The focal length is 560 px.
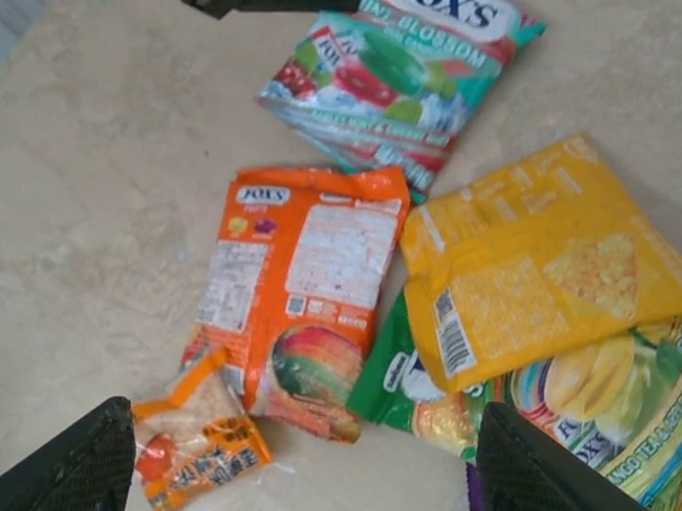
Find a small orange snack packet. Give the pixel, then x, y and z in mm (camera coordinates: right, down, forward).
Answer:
[193,449], at (-90, 118, 337)

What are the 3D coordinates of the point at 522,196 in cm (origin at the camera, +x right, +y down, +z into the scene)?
(10.2, -3.4, 32.4)

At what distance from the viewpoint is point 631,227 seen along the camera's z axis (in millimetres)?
286

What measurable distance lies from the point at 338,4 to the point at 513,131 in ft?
0.46

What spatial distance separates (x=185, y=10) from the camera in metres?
0.50

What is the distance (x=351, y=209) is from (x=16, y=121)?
14.64 inches

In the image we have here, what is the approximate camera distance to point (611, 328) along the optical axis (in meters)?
0.27

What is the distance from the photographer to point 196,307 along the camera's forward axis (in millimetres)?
394

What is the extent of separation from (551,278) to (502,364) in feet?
0.17

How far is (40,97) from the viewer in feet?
1.70

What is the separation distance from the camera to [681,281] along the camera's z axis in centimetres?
26.7

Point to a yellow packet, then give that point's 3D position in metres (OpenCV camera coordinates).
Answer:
[533,260], at (0.098, 0.002, 0.294)

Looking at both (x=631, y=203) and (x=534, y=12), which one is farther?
(x=534, y=12)

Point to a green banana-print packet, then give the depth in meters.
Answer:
[604, 393], 0.269 meters

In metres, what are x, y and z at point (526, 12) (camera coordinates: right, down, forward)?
(0.130, -0.171, 0.396)

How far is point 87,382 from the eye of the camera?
0.40 m

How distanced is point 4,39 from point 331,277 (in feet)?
1.74

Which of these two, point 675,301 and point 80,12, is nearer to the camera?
point 675,301

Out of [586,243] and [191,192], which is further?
[191,192]

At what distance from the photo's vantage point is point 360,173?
363 mm
